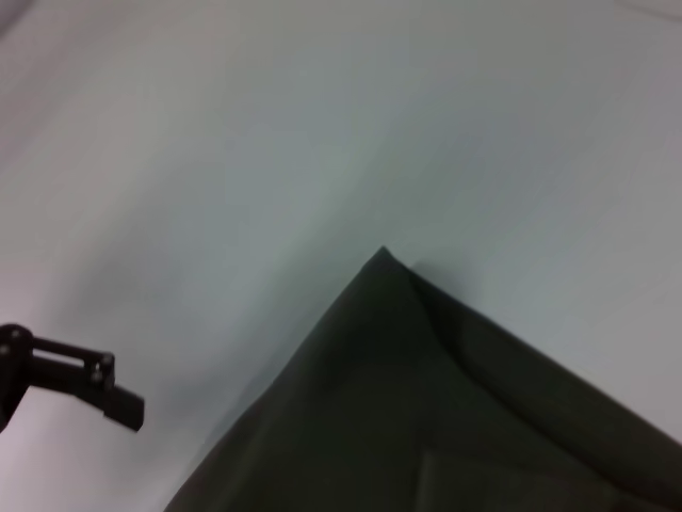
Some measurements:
[request] Checking: how far is pixel x=184, y=411 from my camera right now (cm)? Number only.
[reply] 40.2
[request] Find the distance between pixel x=660, y=76 and the camera. (Unit: cm) Number only.
[reply] 38.6
[request] What's the distance from my viewpoint to pixel x=258, y=85 (cm)? Number only.
[reply] 50.9
[request] depth of pixel x=256, y=275
(Unit: cm) Number only.
[reply] 42.5
